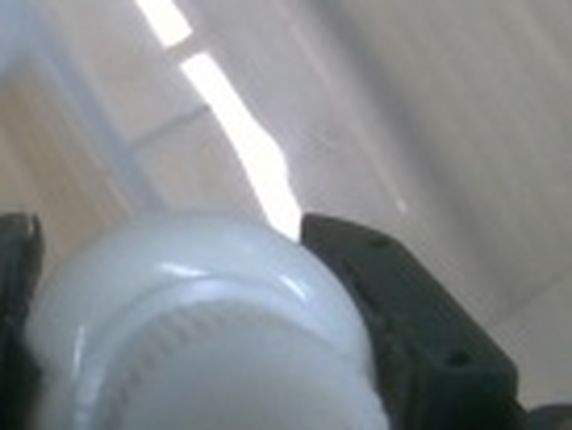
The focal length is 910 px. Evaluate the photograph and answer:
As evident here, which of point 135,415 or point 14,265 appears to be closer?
point 135,415

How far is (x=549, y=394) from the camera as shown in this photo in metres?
0.28

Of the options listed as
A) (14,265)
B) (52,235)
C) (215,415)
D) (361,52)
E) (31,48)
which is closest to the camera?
(215,415)

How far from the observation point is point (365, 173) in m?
0.27

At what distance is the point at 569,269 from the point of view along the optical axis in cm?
29.0

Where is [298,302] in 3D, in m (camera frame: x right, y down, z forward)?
(0.001, 0.008, 0.085)

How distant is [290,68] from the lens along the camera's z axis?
0.882ft

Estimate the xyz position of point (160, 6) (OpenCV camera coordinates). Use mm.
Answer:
(-36, -60, 259)

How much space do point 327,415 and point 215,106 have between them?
0.20 m

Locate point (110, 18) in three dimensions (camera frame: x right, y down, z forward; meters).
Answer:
(-0.050, -0.056, 0.255)

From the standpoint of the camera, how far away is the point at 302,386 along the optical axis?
70 mm

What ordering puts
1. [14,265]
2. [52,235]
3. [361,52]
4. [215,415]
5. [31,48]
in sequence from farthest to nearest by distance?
[361,52] > [52,235] > [31,48] > [14,265] > [215,415]

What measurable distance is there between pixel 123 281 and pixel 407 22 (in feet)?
0.69

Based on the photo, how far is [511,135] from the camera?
0.29 m

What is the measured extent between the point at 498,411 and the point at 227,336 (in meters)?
0.02

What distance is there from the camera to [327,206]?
270mm

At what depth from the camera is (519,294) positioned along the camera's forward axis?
0.28 m

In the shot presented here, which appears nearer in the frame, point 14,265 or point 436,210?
point 14,265

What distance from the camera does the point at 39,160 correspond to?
24.7 centimetres

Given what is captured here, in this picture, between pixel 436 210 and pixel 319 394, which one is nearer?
pixel 319 394

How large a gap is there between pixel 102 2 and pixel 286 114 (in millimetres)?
62

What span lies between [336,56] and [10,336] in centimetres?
20.3

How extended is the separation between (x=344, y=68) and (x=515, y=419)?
20.3 cm
